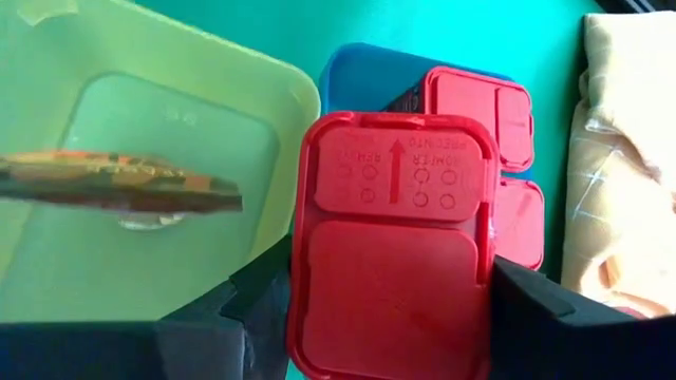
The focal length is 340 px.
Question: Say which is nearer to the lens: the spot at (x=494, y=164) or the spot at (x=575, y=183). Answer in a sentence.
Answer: Pretty sure it's the spot at (x=494, y=164).

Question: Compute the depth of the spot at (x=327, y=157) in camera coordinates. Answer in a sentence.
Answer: The depth is 78 millimetres.

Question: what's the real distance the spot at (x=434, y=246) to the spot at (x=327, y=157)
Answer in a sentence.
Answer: That's roughly 31 millimetres.

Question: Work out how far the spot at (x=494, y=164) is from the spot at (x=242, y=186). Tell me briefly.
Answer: About 162 millimetres, straight-line.

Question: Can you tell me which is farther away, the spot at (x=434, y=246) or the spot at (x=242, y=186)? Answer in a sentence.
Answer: My answer is the spot at (x=242, y=186).

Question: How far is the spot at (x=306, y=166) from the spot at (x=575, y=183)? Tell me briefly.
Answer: 285 millimetres or so.

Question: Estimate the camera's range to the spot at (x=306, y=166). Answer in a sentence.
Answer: The camera is 80 millimetres from the spot at (x=306, y=166).

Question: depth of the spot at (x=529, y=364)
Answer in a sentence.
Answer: It's about 65 millimetres away.

